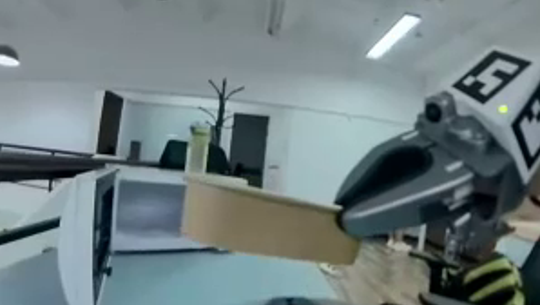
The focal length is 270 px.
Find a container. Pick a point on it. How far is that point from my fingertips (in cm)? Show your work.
Where the fingertips would meet: pixel (289, 286), depth ~ 11.0 cm
Container: pixel (258, 222), depth ~ 18.7 cm
Ahead = object depth - fingertip depth = 18.7 - 11.0 = 7.7 cm
Right of the fingertips ~ -1.7 cm
Down from the fingertips ~ -1.1 cm
Total distance = sqrt(ahead**2 + right**2 + down**2) = sqrt(7.7**2 + (-1.7)**2 + (-1.1)**2) = 8.0 cm
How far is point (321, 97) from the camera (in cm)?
481.1
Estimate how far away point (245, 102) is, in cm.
488.4
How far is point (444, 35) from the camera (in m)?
3.552
